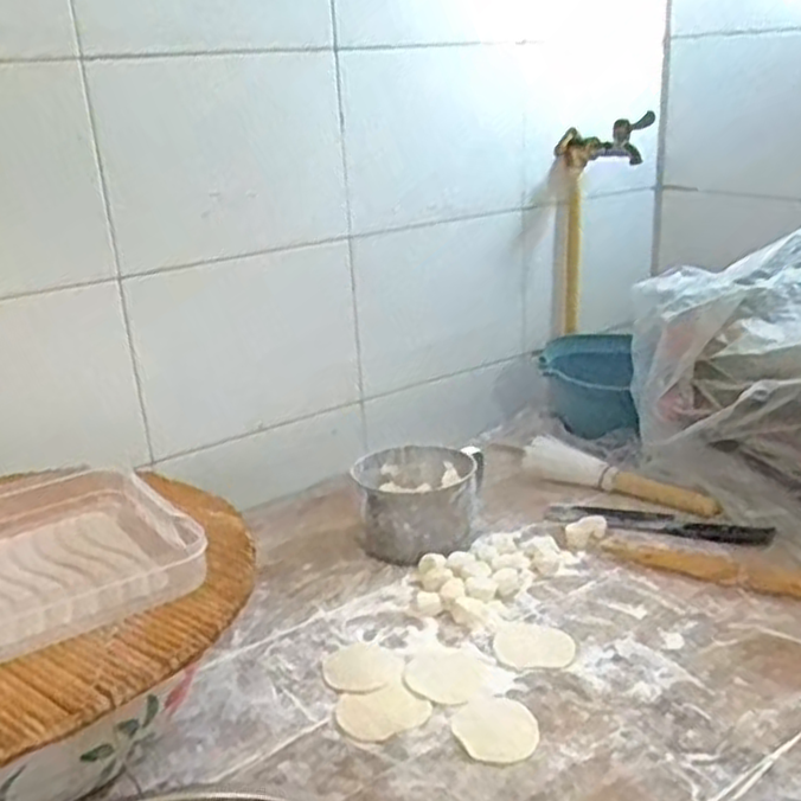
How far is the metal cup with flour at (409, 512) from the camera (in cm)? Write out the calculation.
Edge pixels: (350, 476), (483, 476)
Actual size across the line of sight: about 15.4 cm
Size in the image = 483 - 350 = 133 px
Focal length: about 860 px
Depth = focal length * actual size / size in the image = 860 * 15.4 / 133 = 99.6 cm
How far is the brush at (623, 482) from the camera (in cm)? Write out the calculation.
Edge pixels: (526, 445), (714, 516)
Actual size across the line of sight: about 25.6 cm
Size in the image = sqrt((714 - 526)^2 + (516 - 445)^2) = 201 px
Depth = focal length * actual size / size in the image = 860 * 25.6 / 201 = 109.5 cm
